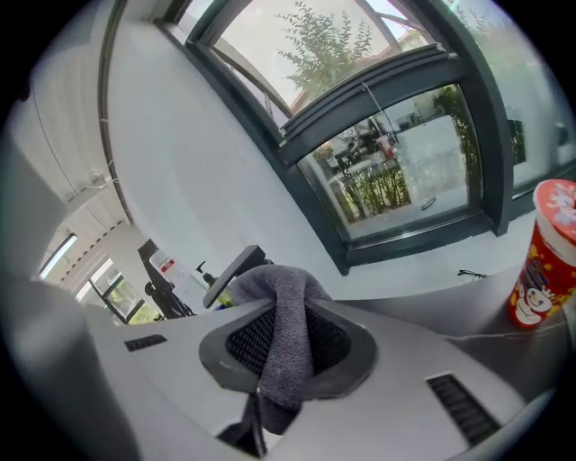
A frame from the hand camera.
Q1. From the camera's point of view, is the surface at (214,258) or the surface at (285,149) farther away?
(A) the surface at (285,149)
(B) the surface at (214,258)
A1. B

Q2. What's the camera's distance to the surface at (376,144)?
(A) 16.6 inches
(B) 23.9 inches
A2. A

Q3. How far is the surface at (246,171) from where the picture was taken?
(A) 15.2 inches
(B) 24.8 inches
A3. A

Q4. Give me the range from the camera to the surface at (229,128).
(A) 8.1 inches
(B) 14.4 inches
A4. B

Q5. is the camera less than 35 inches away from the surface at (304,248)
(A) No
(B) Yes
A5. B

Q6. What depth would a depth sensor at the camera report for the surface at (184,283)?
(A) 53.6 inches
(B) 37.0 inches
(C) 77.8 inches
(D) 112.7 inches
A6. A

Q7. In three-dimensional space, how far apart are the surface at (304,248) and the surface at (229,128)?
(A) 19.8 inches
(B) 11.8 inches
A7. A

Q8. Find the real distance, not the image one, between the surface at (246,171) and the surface at (285,149).
(A) 16.8 inches
(B) 11.1 inches
(C) 7.4 inches
A8. C

